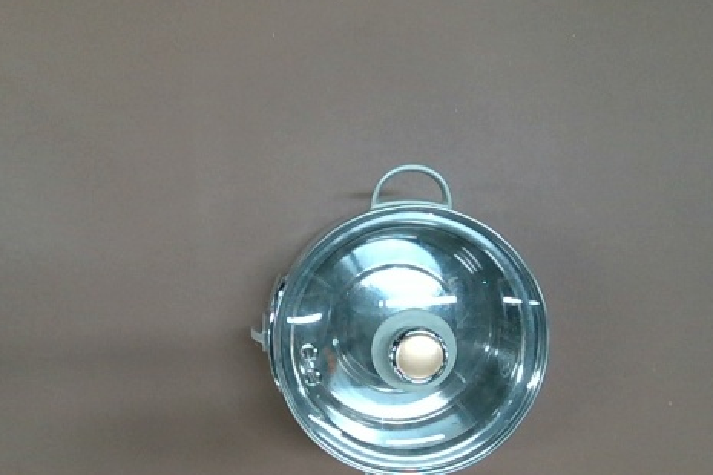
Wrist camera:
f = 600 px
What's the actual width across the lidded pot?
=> about 0.247 metres
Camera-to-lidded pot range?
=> about 0.479 metres
